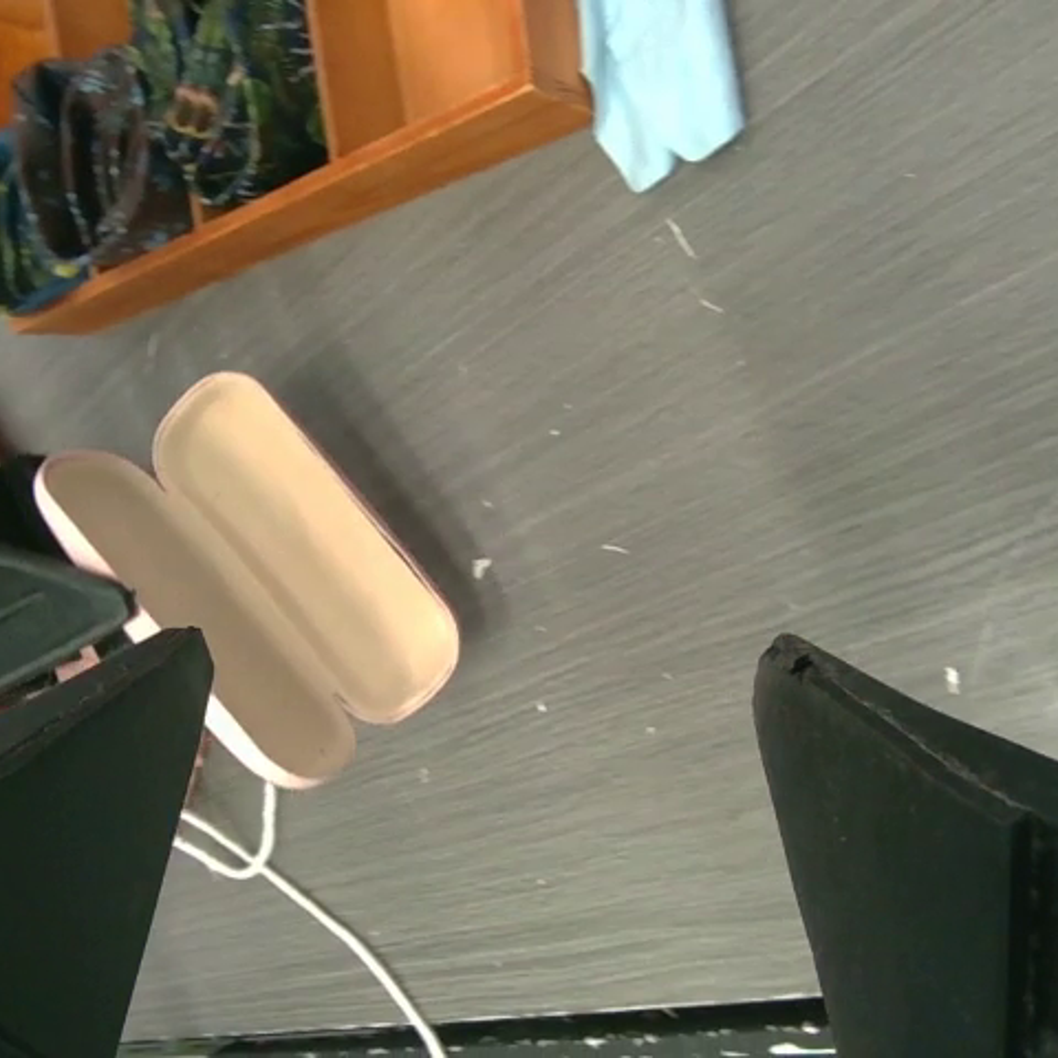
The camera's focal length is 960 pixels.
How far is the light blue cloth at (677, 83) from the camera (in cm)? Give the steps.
Actual size ≈ 5.1 cm
Edge pixels: (592, 99), (736, 72)
Apparent size = √((736 − 592)² + (99 − 72)²) = 147 px
Distance = focal length × actual size ÷ apparent size = 960 × 5.1 ÷ 147 = 33.3 cm
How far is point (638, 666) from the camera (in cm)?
36.2
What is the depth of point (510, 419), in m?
0.381
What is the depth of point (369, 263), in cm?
41.3
